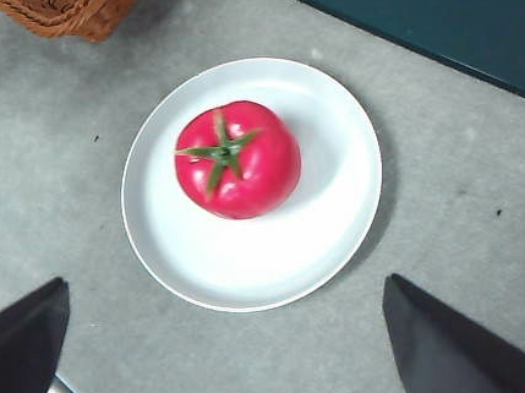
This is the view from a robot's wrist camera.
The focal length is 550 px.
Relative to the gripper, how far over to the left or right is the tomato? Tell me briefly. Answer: About 0.6 centimeters to the right.
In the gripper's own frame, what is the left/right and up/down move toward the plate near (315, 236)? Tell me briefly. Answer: You'd move 5.8 centimeters to the right and 10.7 centimeters down.
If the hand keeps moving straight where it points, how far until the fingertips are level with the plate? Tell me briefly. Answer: Something like 21.9 centimeters.
